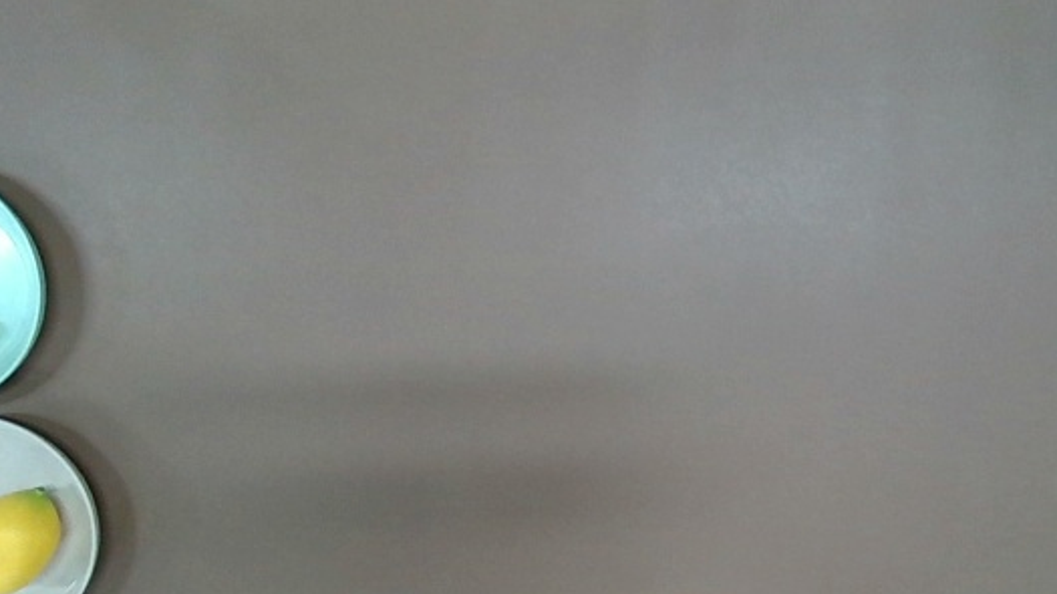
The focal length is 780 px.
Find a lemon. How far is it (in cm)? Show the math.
Location: (29, 530)
Endpoints: (29, 490), (29, 582)
Span in the image = 582 - 490 = 92 px
True span ≈ 7.1 cm
Depth = focal length * true span / span in the image = 780 * 7.1 / 92 = 60.2 cm
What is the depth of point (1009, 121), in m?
0.609
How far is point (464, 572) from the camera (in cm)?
65.4
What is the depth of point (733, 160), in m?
0.617
